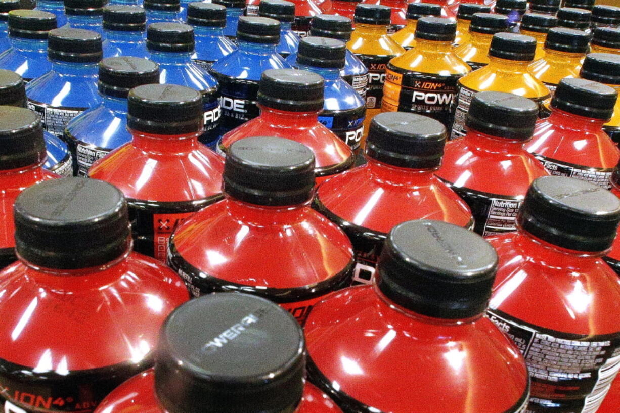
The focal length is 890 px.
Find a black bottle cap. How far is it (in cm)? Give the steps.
Pixel: (436, 269)
Opposite edges: (381, 256), (492, 284)
Span in the image = sqrt((492 - 381)^2 + (284 - 256)^2) = 114 px
Actual span ≈ 4.7 cm
Distance = focal length * actual span / span in the image = 890 * 4.7 / 114 = 36.7 cm
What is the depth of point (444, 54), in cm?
70.5
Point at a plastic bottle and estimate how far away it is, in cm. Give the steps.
Pixel: (265, 231)
Opposite edges: (229, 147), (304, 320)
Span in the image = sqrt((304 - 229)^2 + (320 - 147)^2) = 189 px
Actual span ≈ 9.0 cm
Distance = focal length * actual span / span in the image = 890 * 9.0 / 189 = 42.4 cm
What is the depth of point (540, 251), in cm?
42.7
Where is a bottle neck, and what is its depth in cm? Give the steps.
Pixel: (165, 142)
Opposite edges: (131, 141), (199, 144)
Span in the image = sqrt((199 - 131)^2 + (144 - 141)^2) = 68 px
Actual span ≈ 3.6 cm
Distance = focal length * actual span / span in the image = 890 * 3.6 / 68 = 47.1 cm
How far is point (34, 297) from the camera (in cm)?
37.6
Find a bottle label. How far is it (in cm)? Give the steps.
Pixel: (279, 296)
Opposite edges: (167, 263), (348, 285)
Span in the image = sqrt((348 - 167)^2 + (285 - 263)^2) = 182 px
Actual span ≈ 8.6 cm
Distance = focal length * actual span / span in the image = 890 * 8.6 / 182 = 42.1 cm
